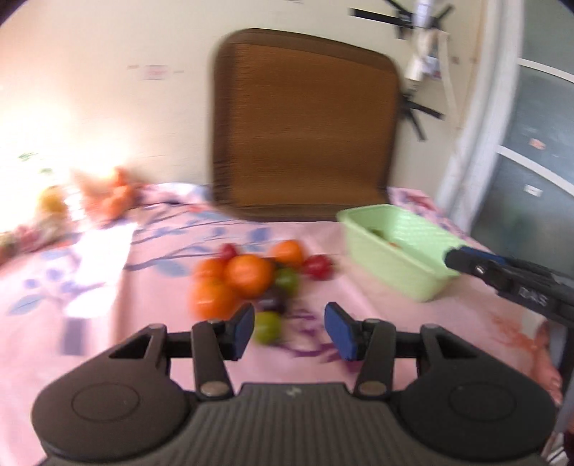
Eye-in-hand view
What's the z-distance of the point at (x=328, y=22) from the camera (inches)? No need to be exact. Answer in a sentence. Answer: The estimated depth of the point at (x=328, y=22) from the camera is 14 in.
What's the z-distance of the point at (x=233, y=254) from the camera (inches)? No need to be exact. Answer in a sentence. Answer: The estimated depth of the point at (x=233, y=254) from the camera is 10 in.
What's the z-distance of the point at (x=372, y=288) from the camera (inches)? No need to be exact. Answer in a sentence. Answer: The estimated depth of the point at (x=372, y=288) from the camera is 12 in.
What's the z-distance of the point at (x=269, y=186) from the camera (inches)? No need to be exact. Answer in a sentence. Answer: The estimated depth of the point at (x=269, y=186) from the camera is 19 in.
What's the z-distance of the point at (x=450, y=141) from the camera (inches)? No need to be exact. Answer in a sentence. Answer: The estimated depth of the point at (x=450, y=141) from the camera is 24 in.
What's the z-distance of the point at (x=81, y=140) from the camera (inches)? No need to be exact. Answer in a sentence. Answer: The estimated depth of the point at (x=81, y=140) from the camera is 12 in.
